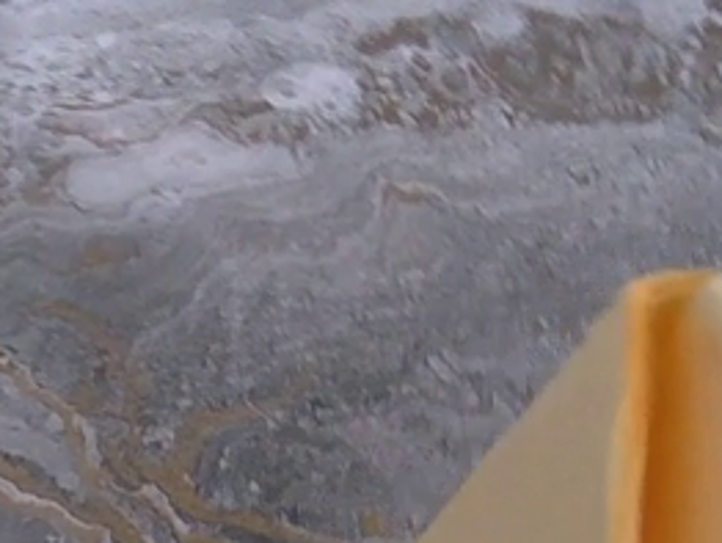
Operator: Calculate the distance from the surface at 202,199 to the surface at 403,285.
Robot: about 3.6 centimeters
Operator: Does the surface at 202,199 sit beyond the 7.4 centimeters mark from the camera?
Robot: yep
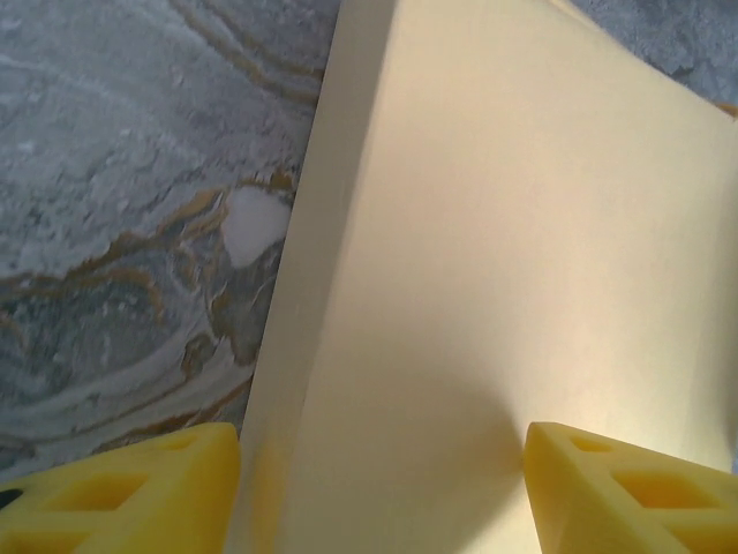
Operator: Calculate the distance from the surface at 106,193 to the surface at 497,21.
Robot: about 8.9 centimeters
Operator: Does the surface at 172,256 sit beyond the 20 centimeters mark from the camera?
Robot: nope
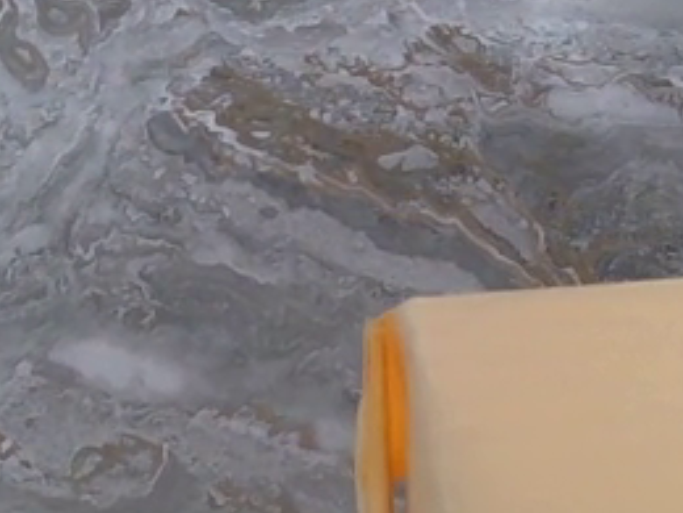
Operator: Calculate the distance from the surface at 482,77 to the surface at 348,151.
Robot: about 4.8 centimeters
Operator: Does the surface at 66,485 sit beyond the 20 centimeters mark from the camera?
Robot: yep
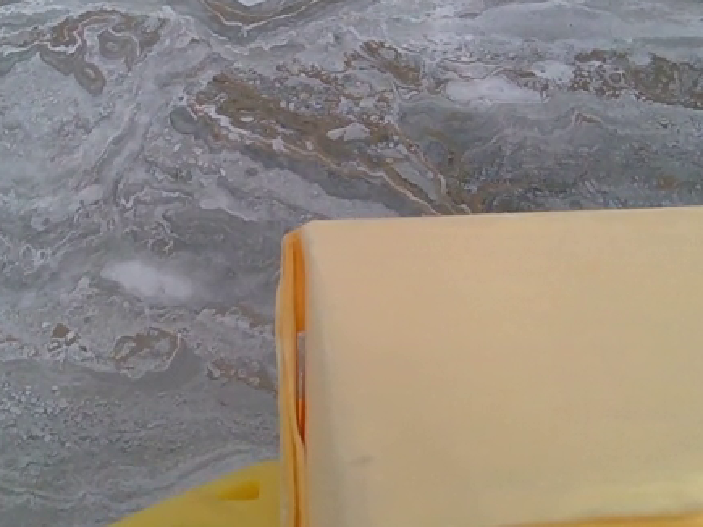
Operator: Calculate the distance from the surface at 653,131 to the surface at 422,485.
Robot: about 23.9 centimeters
Operator: Does the surface at 351,204 sit beyond the 57 centimeters mark from the camera?
Robot: nope
